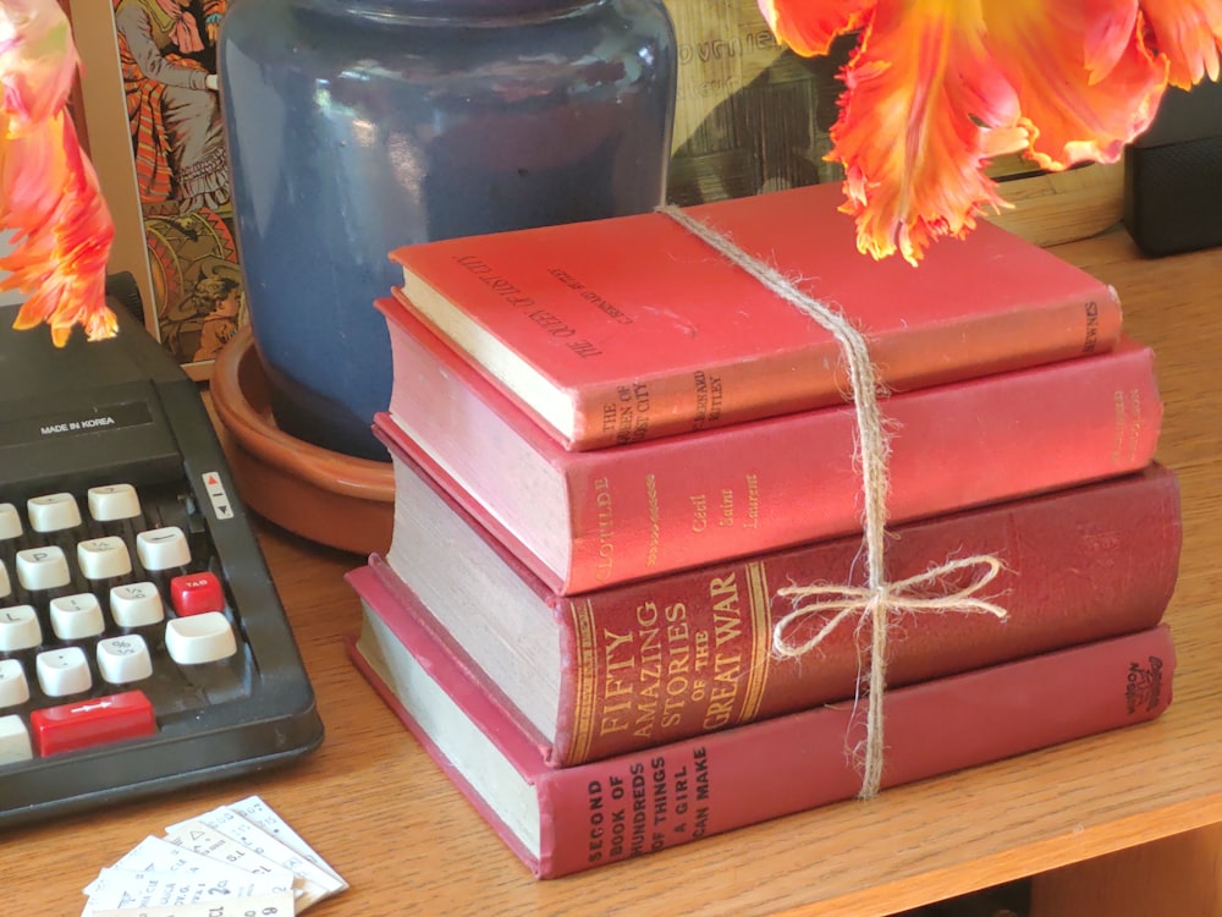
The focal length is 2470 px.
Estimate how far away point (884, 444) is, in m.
0.726
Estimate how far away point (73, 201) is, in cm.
71.6
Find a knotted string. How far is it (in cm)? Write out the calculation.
Pixel: (874, 504)
Opposite edges: (698, 220), (879, 788)
Apparent span = √((879 − 698)² + (788 − 220)²) = 596 px
Physical span ≈ 17.7 cm
Depth = focal length × physical span / apparent span = 2470 × 17.7 / 596 = 73.4 cm
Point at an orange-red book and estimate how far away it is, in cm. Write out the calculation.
Pixel: (754, 460)
Opposite edges: (406, 454), (1157, 435)
Apparent span = √((1157 − 406)² + (454 − 435)²) = 751 px
Physical span ≈ 22.3 cm
Depth = focal length × physical span / apparent span = 2470 × 22.3 / 751 = 73.3 cm
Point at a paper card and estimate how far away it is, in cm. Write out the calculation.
Pixel: (270, 850)
Opposite edges: (205, 812), (337, 890)
Apparent span = √((337 − 205)² + (890 − 812)²) = 153 px
Physical span ≈ 4.5 cm
Depth = focal length × physical span / apparent span = 2470 × 4.5 / 153 = 72.6 cm
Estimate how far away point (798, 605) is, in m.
0.734
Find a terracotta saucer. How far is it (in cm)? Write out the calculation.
Pixel: (297, 465)
Opposite edges: (214, 364), (378, 550)
Apparent span = √((378 − 214)² + (550 − 364)²) = 248 px
Physical span ≈ 9.0 cm
Depth = focal length × physical span / apparent span = 2470 × 9.0 / 248 = 89.6 cm
